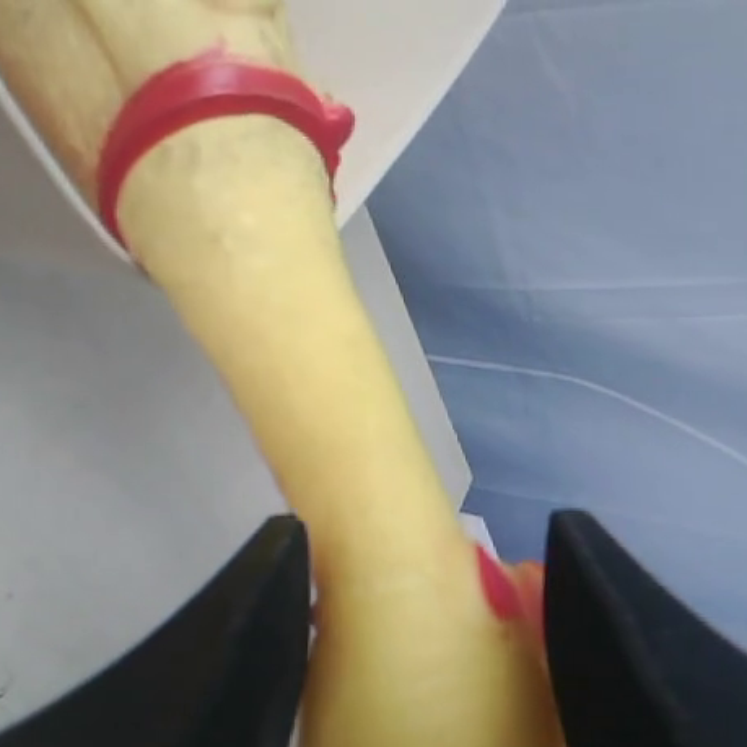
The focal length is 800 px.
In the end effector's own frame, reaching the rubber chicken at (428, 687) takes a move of 0.0 cm to the right, 0.3 cm down and 2.0 cm back.
